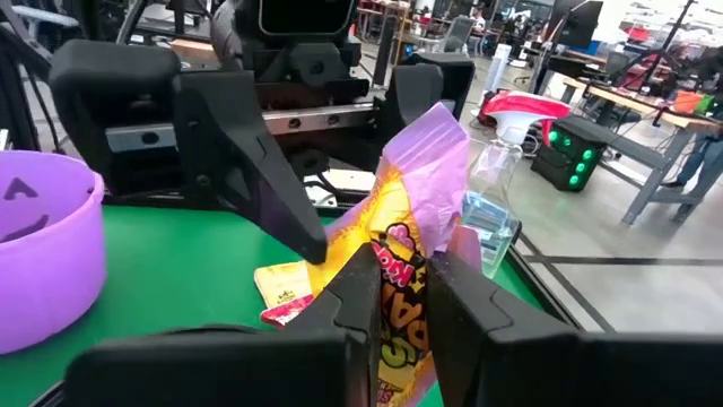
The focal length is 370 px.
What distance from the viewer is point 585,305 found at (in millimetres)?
1884

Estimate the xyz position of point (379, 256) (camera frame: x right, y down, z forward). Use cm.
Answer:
(0.5, 1.4, 9.3)

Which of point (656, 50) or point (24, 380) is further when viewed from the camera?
point (656, 50)

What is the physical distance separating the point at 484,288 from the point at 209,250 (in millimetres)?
485

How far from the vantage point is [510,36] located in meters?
4.54

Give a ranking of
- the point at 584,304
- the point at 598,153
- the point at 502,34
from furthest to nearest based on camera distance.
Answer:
the point at 502,34
the point at 598,153
the point at 584,304

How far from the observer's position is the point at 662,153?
106.58 inches

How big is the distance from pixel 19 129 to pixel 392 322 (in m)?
0.59

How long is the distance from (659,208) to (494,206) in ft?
12.02

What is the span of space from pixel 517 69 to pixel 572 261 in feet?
10.14

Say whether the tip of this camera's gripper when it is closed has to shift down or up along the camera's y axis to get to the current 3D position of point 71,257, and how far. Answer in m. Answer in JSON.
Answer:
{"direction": "down", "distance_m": 0.031}

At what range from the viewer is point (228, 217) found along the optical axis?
570 mm

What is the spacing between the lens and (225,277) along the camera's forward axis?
46.0 cm

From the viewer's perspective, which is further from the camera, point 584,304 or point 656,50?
point 656,50

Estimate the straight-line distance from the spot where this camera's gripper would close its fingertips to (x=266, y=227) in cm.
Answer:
5.4

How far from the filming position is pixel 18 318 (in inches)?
12.09

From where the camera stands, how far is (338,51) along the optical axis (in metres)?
0.18

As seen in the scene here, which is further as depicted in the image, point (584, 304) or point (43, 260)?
point (584, 304)

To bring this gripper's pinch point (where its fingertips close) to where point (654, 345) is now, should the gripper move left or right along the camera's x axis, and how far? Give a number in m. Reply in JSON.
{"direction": "right", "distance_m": 0.017}

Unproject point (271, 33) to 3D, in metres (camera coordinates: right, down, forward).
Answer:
(-0.041, -0.078, 0.170)

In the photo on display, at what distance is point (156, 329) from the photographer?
0.38 metres

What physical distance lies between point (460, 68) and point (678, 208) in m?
4.19

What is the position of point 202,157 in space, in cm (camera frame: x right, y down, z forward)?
(-6.3, -1.7, 14.7)

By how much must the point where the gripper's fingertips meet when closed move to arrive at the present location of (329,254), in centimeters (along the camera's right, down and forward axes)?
(-2.0, -0.2, 0.6)

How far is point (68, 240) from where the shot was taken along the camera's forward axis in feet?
1.01

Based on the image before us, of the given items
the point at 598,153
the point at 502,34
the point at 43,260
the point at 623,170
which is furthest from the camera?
the point at 502,34

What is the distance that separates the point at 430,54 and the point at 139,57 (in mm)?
137
